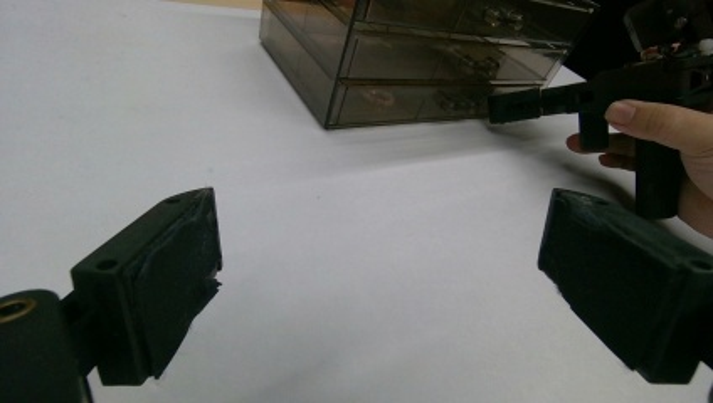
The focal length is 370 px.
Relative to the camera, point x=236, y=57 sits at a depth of twenty-eight centimetres.
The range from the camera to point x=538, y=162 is thirty centimetres.
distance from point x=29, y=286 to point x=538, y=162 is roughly thirty-three centimetres
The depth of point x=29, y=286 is thirteen centimetres.
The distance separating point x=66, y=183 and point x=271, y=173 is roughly nine centimetres.
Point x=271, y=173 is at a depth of twenty centimetres.
